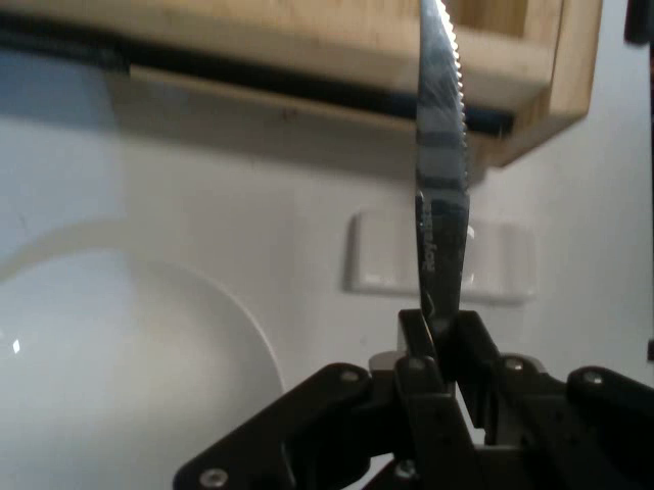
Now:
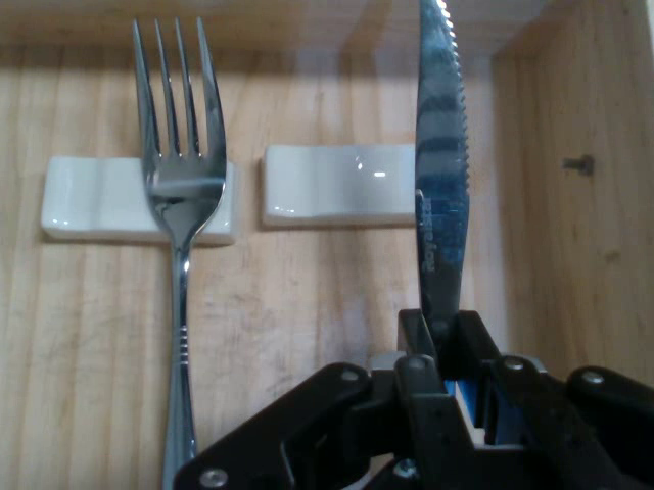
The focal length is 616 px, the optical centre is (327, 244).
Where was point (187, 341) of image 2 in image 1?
out of view
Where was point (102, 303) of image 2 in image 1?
out of view
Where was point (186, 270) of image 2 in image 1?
out of view
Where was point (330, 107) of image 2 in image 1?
out of view
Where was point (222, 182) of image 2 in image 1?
out of view
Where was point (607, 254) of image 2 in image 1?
out of view
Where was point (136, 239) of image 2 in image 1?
out of view
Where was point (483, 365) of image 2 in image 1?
on the gripper
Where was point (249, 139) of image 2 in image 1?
out of view
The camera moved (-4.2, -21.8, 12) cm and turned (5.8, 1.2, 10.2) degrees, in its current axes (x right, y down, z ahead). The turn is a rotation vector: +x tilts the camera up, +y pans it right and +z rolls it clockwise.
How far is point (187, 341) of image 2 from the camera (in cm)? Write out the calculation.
Same point in image 1: out of view, so can't triangulate
Estimated depth ≈ 24.6 cm
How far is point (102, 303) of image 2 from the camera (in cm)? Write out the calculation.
Same point in image 1: out of view, so can't triangulate
Estimated depth ≈ 25.4 cm
